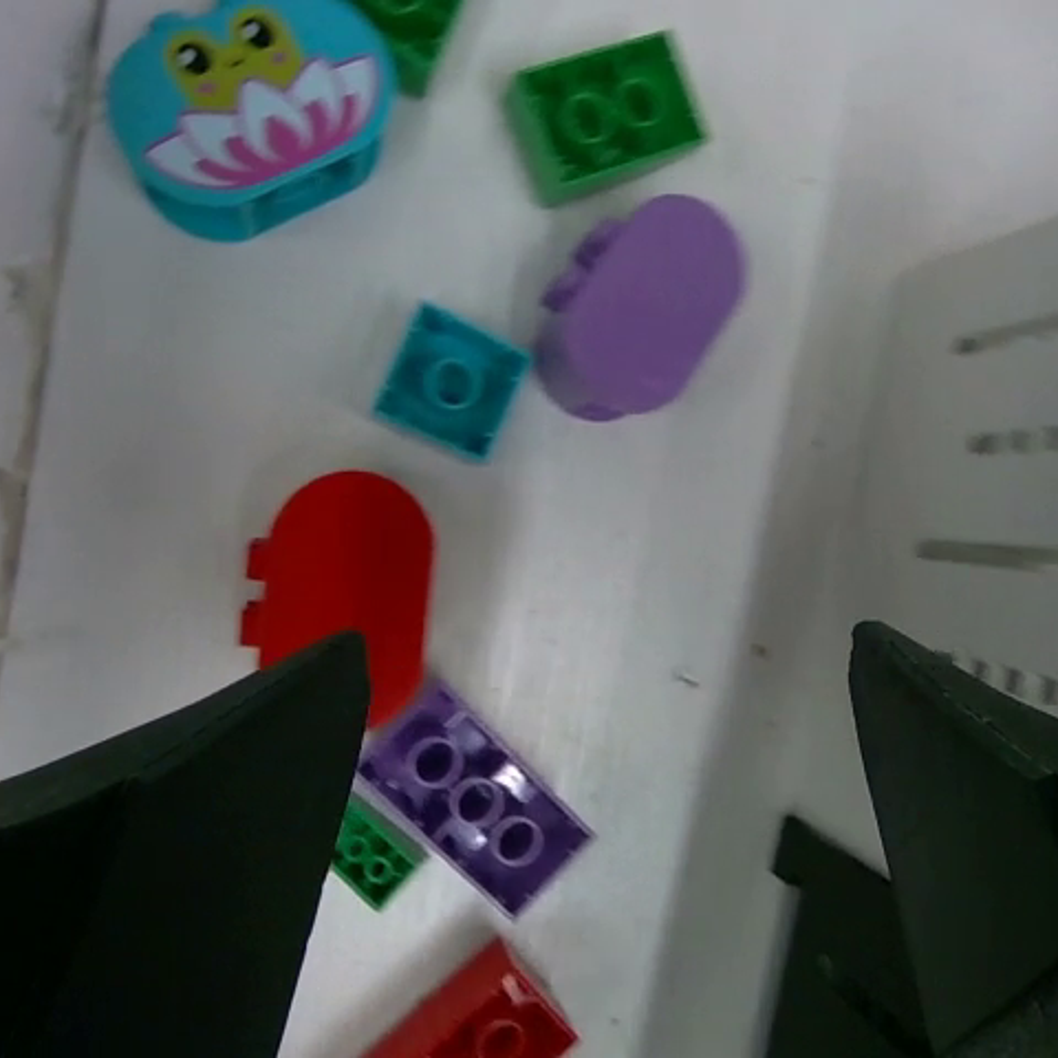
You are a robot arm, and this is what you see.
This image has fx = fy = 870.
would the green lego near (602, 115) be more than 7 centimetres across
(Y/N)
N.

What's the end-to-end length of the green lego near (602, 115)?
5.0 centimetres.

Where along the depth axis is the green lego near (602, 115), counting from the camera?
It's roughly 23.3 centimetres from the lens.

